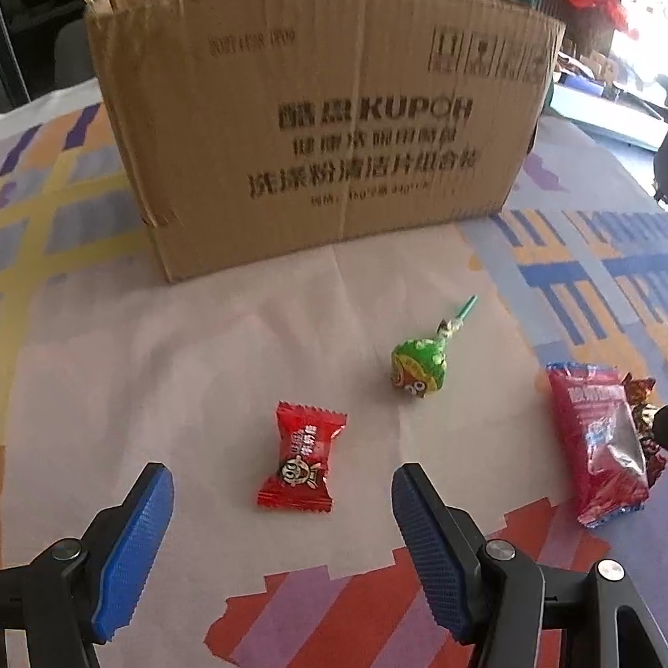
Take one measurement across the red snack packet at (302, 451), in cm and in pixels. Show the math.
True span ≈ 4.0 cm
Edge pixels: (293, 507), (311, 407)
Span in pixels = √((311 - 293)² + (507 - 407)²) = 102 px
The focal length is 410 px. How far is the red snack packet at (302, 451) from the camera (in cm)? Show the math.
Depth = focal length × true span / span in pixels = 410 × 4.0 / 102 = 16.1 cm
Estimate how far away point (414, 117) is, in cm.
16.1
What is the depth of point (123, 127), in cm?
13.1
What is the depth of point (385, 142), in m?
0.17
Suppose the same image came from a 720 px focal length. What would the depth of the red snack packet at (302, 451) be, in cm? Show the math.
Depth = focal length × true span / span in pixels = 720 × 4.0 / 102 = 28.2 cm
